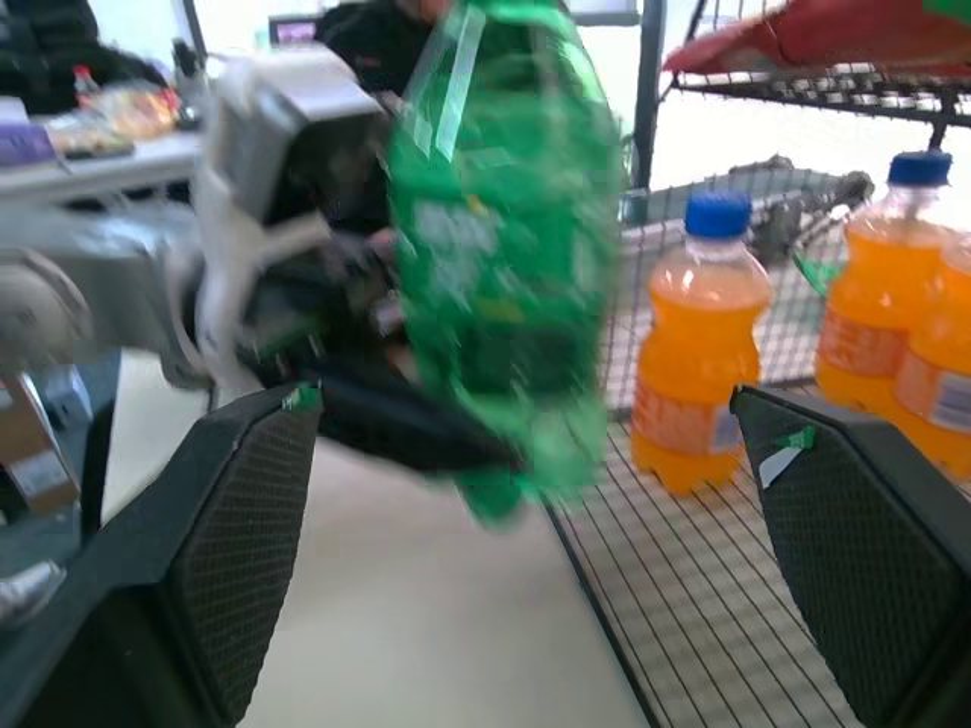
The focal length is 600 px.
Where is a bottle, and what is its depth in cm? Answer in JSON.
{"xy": [709, 287], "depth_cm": 27.6}
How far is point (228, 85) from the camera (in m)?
0.157
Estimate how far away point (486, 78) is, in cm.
14.6
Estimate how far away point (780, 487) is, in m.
0.086
